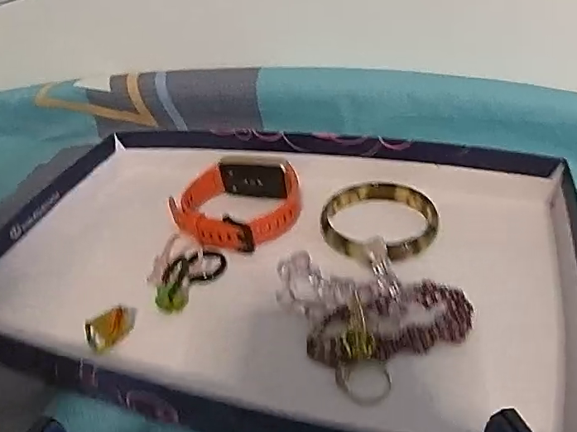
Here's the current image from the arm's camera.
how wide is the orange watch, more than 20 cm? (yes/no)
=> no
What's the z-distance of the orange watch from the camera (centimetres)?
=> It's 29.3 cm away.
